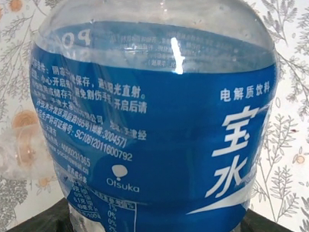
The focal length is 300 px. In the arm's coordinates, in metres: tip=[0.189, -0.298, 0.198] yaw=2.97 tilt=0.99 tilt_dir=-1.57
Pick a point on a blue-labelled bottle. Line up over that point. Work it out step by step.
Blue-labelled bottle: pixel (153, 146)
Going straight down, the gripper lands at: (152, 192)
Offset right in the picture ≈ 0.026 m
Offset up in the picture ≈ 0.011 m
Picture right, in the arm's axes = (cos(yaw), sin(yaw)) = (cos(2.97), sin(2.97)) = (-0.985, 0.171)
Picture up, in the arm's axes = (-sin(yaw), cos(yaw)) = (-0.171, -0.985)
Move = offset right · picture right + offset up · picture up = 0.026 · (-0.985, 0.171) + 0.011 · (-0.171, -0.985) = (-0.027, -0.006) m
Goal = tip + move = (0.189, -0.298) + (-0.027, -0.006) = (0.162, -0.304) m
Distance to move = √((-0.027)² + (-0.006)²) = 0.028 m
Already lined up (within 0.02 m)? 0.028 ≥ 0.02, so no
